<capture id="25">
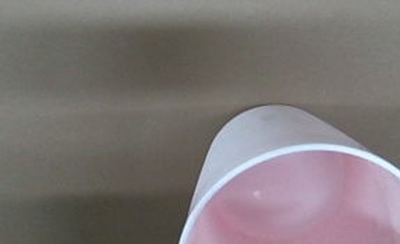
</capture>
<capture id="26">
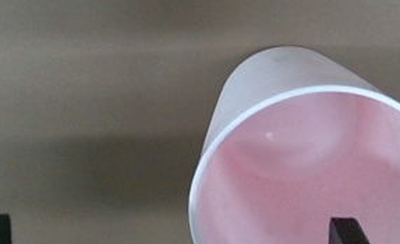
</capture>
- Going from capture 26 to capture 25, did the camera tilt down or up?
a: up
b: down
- a
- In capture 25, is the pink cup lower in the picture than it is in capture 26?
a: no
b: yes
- b
